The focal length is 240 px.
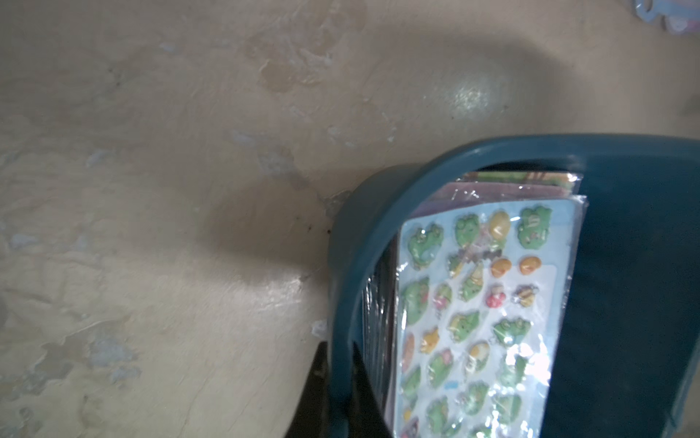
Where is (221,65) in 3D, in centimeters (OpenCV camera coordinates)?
(-5.0, -6.0, 10.6)

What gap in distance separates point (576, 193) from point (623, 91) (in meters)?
0.081

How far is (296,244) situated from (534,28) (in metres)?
0.164

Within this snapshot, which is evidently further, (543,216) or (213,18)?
(543,216)

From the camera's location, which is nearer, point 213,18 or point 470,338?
point 213,18

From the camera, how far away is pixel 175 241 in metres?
0.118

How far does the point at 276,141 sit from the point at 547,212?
0.138m

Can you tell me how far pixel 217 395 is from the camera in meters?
0.140

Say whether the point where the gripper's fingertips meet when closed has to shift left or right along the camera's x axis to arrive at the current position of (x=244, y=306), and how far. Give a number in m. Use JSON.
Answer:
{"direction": "left", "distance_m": 0.050}

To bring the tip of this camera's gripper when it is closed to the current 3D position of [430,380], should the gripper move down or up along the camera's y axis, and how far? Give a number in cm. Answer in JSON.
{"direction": "down", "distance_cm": 3.0}

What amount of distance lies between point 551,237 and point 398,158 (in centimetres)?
8.8

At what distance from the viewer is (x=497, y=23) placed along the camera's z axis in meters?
0.124

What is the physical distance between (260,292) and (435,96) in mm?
134

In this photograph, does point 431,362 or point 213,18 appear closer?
point 213,18

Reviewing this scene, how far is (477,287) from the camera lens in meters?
0.123

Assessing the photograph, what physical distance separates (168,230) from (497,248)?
6.29 inches

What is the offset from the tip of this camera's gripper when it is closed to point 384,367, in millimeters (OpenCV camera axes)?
(21, 17, 18)

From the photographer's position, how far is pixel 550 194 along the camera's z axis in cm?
11.9

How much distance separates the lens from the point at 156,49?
10.0 centimetres

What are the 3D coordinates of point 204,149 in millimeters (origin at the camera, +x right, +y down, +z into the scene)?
(-61, -27, 112)

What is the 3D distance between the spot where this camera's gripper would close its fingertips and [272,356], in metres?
0.066

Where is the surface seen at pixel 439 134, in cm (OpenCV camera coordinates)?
(5.4, -3.9, 13.1)

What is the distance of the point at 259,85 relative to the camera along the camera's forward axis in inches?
4.34

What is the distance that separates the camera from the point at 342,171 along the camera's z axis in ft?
0.413

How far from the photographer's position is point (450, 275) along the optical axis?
0.117 metres
